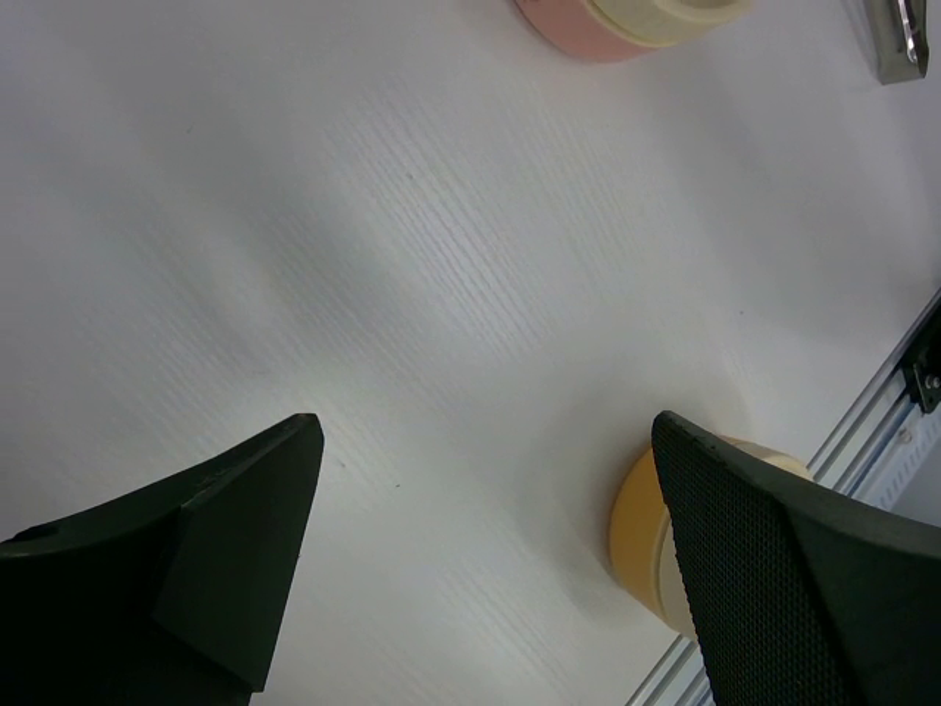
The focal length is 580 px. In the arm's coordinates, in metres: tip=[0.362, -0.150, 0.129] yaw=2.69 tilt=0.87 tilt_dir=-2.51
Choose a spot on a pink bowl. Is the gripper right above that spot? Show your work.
Pink bowl: at (566, 22)
Going straight down, the gripper lands at: (356, 370)
Error right in the image ≈ 0.090 m
Error up in the image ≈ 0.149 m
Image right, in the arm's axes = (cos(yaw), sin(yaw)) = (cos(2.69), sin(2.69)) = (-0.900, 0.436)
Image up, in the arm's axes = (-sin(yaw), cos(yaw)) = (-0.436, -0.900)
Move = error right × image right + error up × image up = 0.090 × (-0.900, 0.436) + 0.149 × (-0.436, -0.900) = (-0.146, -0.095) m
Target = tip + move = (0.362, -0.150) + (-0.146, -0.095) = (0.216, -0.245) m
Distance to move = √((-0.146)² + (-0.095)²) = 0.174 m
Lined up (within 0.02 m)? 0.174 ≥ 0.02, so no
